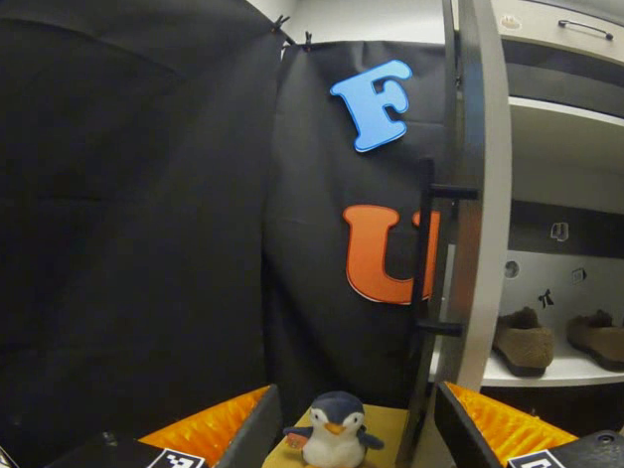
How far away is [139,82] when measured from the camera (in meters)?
0.55

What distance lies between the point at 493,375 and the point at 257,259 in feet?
2.64

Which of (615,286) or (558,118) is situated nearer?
(558,118)

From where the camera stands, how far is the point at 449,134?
446 millimetres

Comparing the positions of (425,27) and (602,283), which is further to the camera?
(425,27)

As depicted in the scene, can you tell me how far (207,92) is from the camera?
72.6cm

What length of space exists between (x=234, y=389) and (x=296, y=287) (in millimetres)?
431

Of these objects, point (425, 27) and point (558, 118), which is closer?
point (558, 118)

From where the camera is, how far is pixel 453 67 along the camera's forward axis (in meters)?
0.42

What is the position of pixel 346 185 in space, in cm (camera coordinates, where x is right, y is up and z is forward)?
(10.8, 18.0, 101.8)

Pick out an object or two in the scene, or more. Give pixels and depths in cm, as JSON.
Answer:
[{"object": "small penguin toy", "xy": [332, 434], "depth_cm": 46.9}, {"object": "white shoe cabinet", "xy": [580, 123], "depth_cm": 32.2}]

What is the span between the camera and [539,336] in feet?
1.11

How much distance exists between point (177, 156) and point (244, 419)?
0.70 metres

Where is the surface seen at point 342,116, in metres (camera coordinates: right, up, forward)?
(0.092, 0.472, 1.053)

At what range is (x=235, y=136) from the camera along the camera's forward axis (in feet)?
2.85

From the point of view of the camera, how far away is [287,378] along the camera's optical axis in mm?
1053

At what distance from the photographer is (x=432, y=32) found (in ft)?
3.12

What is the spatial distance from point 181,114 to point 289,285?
67.2 centimetres
